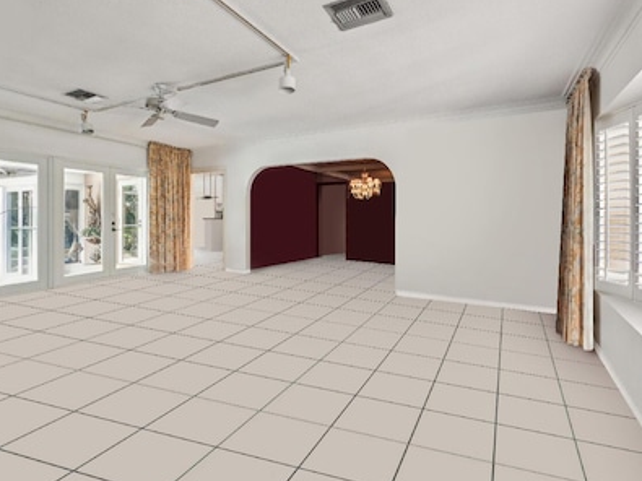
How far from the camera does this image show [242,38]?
292cm

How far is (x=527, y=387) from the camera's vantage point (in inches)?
119

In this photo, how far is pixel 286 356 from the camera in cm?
335

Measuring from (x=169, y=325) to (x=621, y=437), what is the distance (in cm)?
359

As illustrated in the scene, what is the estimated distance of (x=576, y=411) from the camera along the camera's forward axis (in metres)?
2.71

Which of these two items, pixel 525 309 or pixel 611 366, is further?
pixel 525 309

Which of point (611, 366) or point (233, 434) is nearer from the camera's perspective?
point (233, 434)

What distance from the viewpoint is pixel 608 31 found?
3082 mm

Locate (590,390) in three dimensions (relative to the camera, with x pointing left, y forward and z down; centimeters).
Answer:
(-180, 303, 101)

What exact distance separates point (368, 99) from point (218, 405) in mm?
3669

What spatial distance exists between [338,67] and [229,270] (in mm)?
5101

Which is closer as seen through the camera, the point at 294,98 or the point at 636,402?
the point at 636,402

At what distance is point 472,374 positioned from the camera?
10.5 ft

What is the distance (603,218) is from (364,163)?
5.17 m

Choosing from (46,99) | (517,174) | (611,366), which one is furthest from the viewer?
(517,174)

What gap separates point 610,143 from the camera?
140 inches

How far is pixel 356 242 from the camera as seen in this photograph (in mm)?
10081

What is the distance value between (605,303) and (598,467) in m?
1.79

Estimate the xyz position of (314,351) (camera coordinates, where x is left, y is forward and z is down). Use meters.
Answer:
(0.09, 3.51, 0.94)

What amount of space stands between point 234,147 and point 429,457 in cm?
642

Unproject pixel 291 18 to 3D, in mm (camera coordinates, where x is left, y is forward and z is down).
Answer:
(217, 2650, -1519)

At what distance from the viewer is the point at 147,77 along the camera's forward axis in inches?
145

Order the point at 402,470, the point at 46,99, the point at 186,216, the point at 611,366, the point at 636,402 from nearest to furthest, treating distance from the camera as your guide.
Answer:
the point at 402,470
the point at 636,402
the point at 611,366
the point at 46,99
the point at 186,216
